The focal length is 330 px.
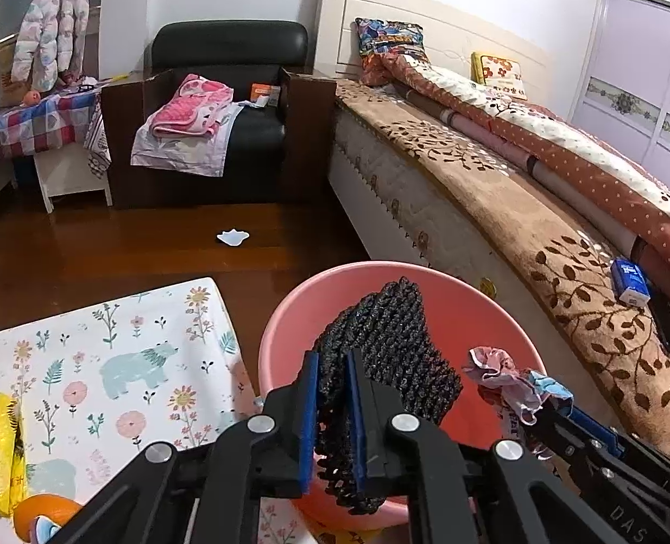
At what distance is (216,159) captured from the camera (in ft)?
3.697

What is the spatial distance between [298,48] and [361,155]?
0.913m

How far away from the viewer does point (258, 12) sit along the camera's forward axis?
138.1 cm

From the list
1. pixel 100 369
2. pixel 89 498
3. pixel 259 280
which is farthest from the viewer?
pixel 259 280

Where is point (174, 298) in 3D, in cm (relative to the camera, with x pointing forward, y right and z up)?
(26.5, -13.9, -2.2)

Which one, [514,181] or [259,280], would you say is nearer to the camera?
[514,181]

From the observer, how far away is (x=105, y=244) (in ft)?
3.439

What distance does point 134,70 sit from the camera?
1.315m

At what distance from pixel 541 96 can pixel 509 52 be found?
0.518 meters

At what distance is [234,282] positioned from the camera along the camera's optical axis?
99.8 cm

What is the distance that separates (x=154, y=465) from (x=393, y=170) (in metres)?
0.853

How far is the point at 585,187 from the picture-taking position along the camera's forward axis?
0.515 metres

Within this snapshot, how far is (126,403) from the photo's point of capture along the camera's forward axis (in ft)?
0.631

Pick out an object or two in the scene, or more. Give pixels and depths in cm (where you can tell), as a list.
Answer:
- black armchair (225, 109): 114.5 cm
- yellow wrapper (4, 445)
- bed (528, 212): 52.1 cm
- floral cloth (138, 349): 22.7 cm
- pink bucket (283, 320): 23.5 cm
- black foam net (385, 349)

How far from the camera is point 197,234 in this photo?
1.160 meters

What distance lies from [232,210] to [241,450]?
132.3 cm

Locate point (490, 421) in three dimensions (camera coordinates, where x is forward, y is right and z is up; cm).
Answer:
(26.6, 14.4, -13.9)

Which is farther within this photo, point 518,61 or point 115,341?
point 518,61
